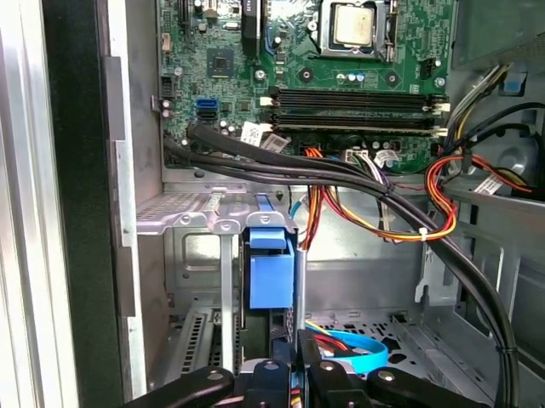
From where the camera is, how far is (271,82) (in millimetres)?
279

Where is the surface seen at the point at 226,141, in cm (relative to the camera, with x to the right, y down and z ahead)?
(-3.0, -4.3, 21.9)

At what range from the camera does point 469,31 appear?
0.278m

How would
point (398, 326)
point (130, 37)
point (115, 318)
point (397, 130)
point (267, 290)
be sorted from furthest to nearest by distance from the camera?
point (398, 326) → point (397, 130) → point (130, 37) → point (267, 290) → point (115, 318)

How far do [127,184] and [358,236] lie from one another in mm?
240

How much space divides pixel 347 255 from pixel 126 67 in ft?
0.846

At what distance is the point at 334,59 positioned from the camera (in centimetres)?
28.0

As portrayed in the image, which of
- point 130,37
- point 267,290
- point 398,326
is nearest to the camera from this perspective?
point 267,290

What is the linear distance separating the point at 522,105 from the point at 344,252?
193 mm

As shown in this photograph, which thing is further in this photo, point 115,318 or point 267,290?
point 267,290

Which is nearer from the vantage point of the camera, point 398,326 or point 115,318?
point 115,318

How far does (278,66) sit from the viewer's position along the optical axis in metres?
0.277

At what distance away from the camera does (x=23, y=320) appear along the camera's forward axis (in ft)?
0.434

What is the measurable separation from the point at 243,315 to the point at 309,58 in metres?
0.215

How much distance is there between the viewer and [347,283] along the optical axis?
334 millimetres

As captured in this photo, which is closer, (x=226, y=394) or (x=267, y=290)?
(x=226, y=394)

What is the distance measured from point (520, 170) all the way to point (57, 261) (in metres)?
0.381

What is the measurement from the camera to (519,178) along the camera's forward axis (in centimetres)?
31.2

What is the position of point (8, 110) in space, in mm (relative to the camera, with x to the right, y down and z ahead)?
(-96, -35, 120)

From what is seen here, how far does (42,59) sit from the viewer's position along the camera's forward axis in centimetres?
12.1

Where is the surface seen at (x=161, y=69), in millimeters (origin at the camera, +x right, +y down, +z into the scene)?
(-90, -112, 269)

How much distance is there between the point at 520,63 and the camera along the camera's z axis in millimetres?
279

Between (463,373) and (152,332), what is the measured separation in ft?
0.784
